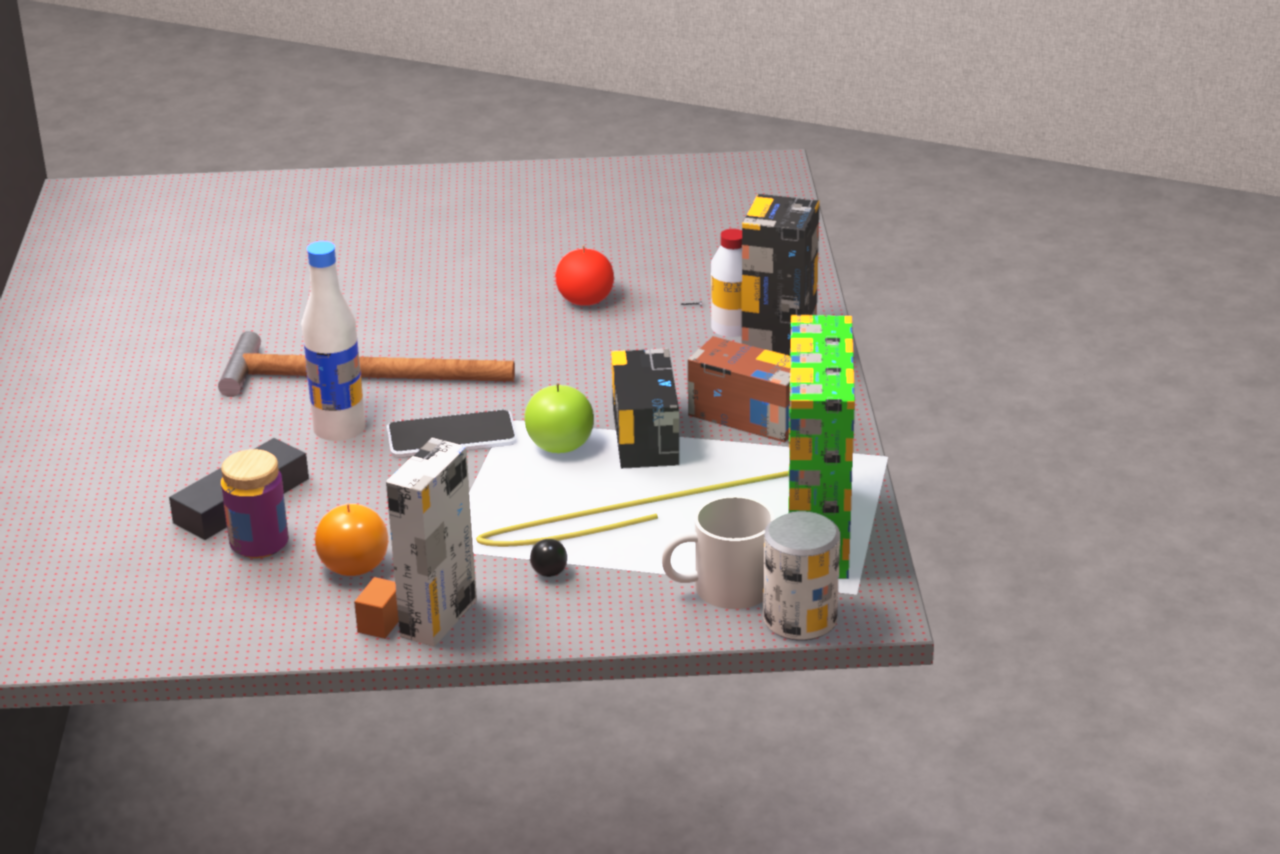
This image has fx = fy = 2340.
If I drew a straight line from the surface at (51,8) to the box at (645,408), how long would it be? I need it in m.
3.36
Between the surface at (696,525) and the surface at (51,8), which is nearer the lens?
surface at (696,525)
Relative to the camera, is the box at (645,408) farther off than the surface at (477,698)?
no
